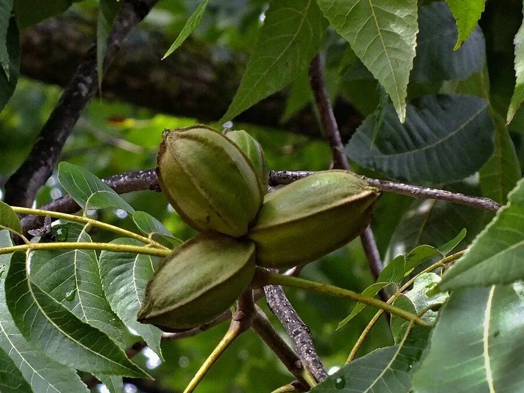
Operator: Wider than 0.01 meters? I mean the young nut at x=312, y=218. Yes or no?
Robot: yes
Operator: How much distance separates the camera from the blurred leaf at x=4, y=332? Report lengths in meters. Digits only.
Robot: 0.336
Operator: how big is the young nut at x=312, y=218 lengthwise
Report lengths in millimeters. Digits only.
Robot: 40
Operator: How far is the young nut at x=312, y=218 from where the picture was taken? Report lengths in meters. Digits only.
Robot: 0.315
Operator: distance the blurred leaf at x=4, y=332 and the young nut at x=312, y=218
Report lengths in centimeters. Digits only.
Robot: 10.4
